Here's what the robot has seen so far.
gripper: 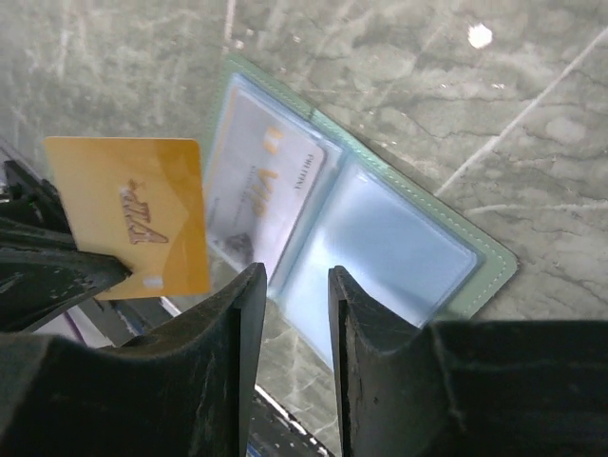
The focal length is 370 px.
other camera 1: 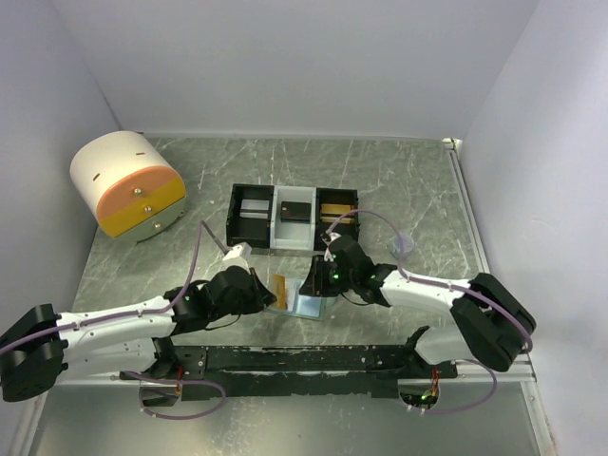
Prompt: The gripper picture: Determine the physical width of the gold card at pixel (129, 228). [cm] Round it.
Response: 6

